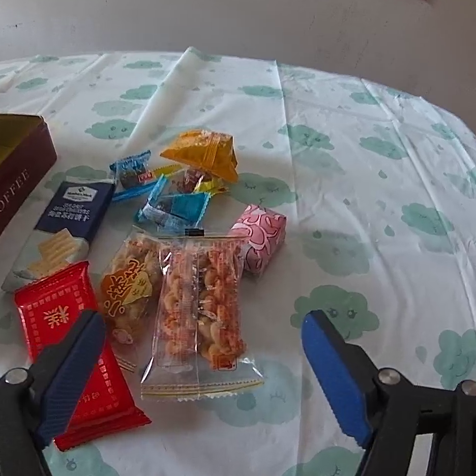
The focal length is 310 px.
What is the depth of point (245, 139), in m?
0.332
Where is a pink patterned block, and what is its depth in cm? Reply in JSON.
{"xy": [260, 225], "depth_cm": 21.8}
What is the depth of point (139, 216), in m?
0.246
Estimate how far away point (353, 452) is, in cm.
13.7
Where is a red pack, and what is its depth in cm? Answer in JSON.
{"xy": [51, 303], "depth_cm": 17.4}
